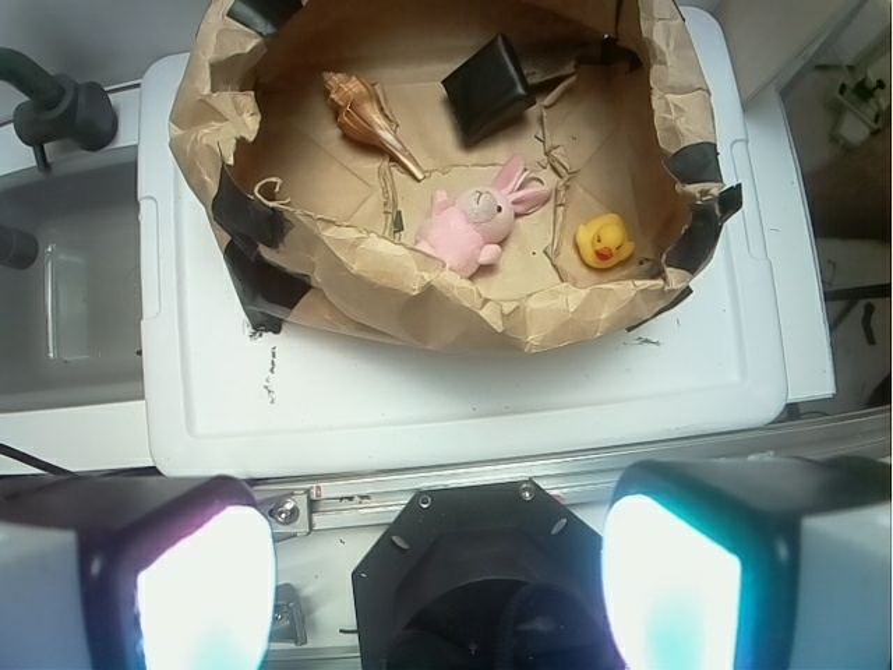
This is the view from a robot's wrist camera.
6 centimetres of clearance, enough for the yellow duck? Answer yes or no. yes
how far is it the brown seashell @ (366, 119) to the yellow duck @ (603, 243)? 16.7 centimetres
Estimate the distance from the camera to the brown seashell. 28.7 centimetres
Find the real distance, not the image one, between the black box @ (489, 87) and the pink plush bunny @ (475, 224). 8.7 centimetres
